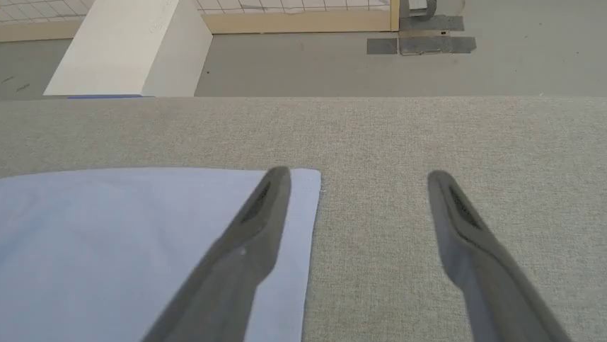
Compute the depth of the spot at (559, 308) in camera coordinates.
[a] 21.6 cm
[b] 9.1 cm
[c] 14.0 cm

a

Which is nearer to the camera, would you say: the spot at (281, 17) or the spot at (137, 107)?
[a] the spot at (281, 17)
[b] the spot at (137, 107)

b

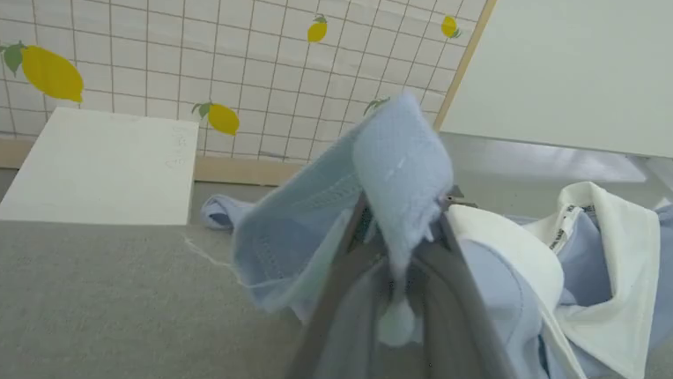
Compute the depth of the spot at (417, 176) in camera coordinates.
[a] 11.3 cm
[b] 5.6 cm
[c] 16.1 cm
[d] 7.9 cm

d

